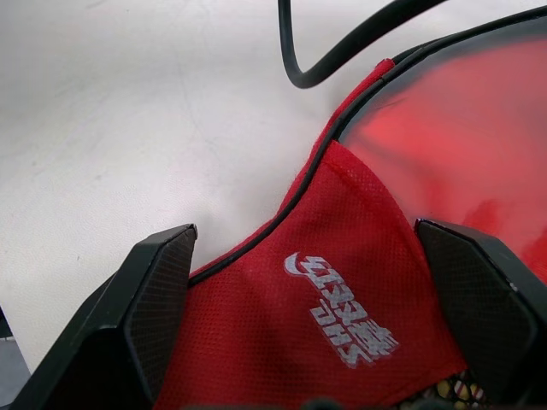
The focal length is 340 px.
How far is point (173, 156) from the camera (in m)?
0.133
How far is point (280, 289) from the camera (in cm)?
9.4
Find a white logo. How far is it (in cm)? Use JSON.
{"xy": [355, 336], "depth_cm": 8.9}
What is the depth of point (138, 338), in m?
0.062
